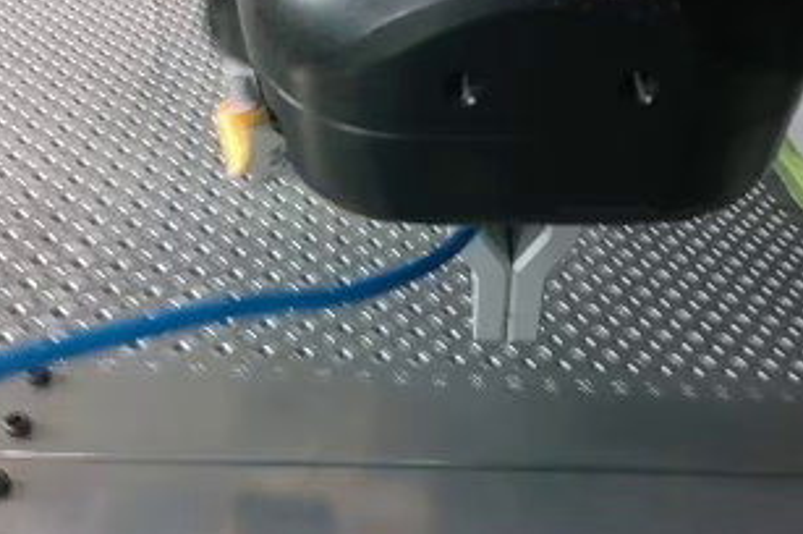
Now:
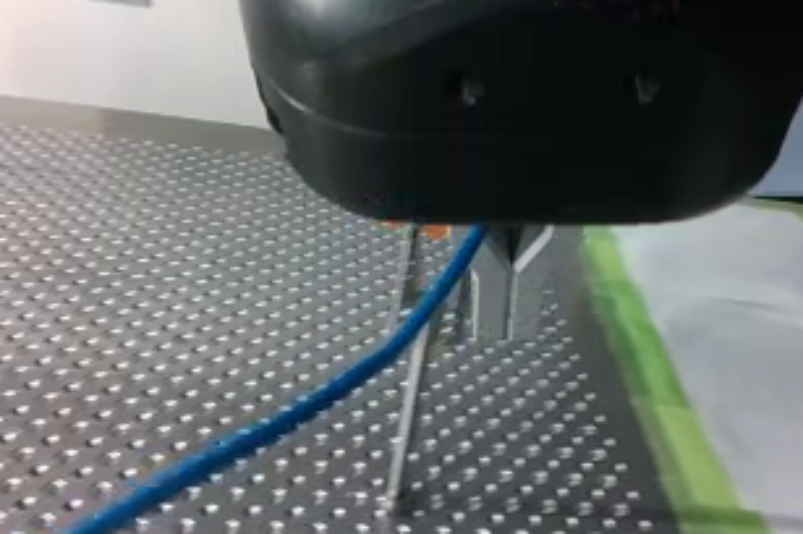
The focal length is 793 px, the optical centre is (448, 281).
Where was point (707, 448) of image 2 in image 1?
out of view
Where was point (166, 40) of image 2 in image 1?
out of view
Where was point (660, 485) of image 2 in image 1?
[790, 198]
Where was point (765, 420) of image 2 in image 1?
out of view
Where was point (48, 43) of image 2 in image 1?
out of view
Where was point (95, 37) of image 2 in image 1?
out of view
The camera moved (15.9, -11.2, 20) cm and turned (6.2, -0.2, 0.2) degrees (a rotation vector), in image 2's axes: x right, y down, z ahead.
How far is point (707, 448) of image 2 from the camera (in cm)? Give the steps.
Match in image 1: out of view, so can't triangulate
Estimated depth: about 48.0 cm
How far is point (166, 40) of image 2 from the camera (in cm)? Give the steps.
Match in image 1: out of view, so can't triangulate
Estimated depth: about 114.9 cm
